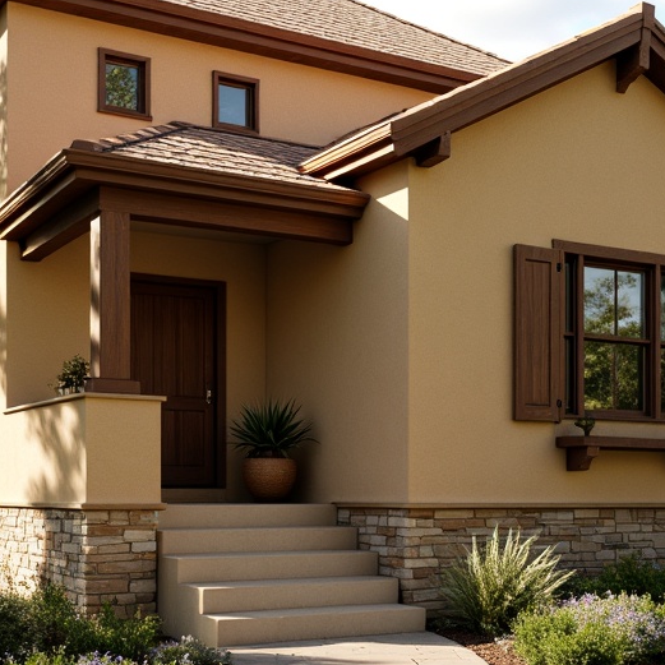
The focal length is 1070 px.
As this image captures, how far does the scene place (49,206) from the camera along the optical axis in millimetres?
10063

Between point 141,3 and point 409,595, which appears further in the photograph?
point 141,3

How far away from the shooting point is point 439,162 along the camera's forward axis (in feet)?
33.1

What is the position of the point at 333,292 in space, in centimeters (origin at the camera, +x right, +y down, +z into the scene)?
(1, -42, 1123)

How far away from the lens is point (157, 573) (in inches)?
366

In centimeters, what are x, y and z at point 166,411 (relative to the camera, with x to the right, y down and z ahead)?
(-187, 89, 1204)

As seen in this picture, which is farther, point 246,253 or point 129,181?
point 246,253

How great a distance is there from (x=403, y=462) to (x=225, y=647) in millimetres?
2475

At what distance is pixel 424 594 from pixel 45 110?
257 inches

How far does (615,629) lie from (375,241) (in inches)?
170

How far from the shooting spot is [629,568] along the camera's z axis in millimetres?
9925

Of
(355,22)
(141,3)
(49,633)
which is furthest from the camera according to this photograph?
(355,22)

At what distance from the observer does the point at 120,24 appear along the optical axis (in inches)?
478

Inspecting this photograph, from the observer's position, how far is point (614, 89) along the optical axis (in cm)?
1162

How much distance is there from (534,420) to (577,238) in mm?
2011

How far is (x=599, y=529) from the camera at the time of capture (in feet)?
36.7

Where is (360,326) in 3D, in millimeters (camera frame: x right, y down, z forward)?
(275, -65, 10662)

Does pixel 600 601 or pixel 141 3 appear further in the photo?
pixel 141 3

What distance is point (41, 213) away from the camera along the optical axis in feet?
33.9

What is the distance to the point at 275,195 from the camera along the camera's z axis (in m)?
10.2

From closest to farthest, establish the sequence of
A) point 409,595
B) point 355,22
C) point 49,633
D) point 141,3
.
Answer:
point 49,633, point 409,595, point 141,3, point 355,22

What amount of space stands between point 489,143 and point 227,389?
4077 mm

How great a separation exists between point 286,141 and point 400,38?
2891 mm
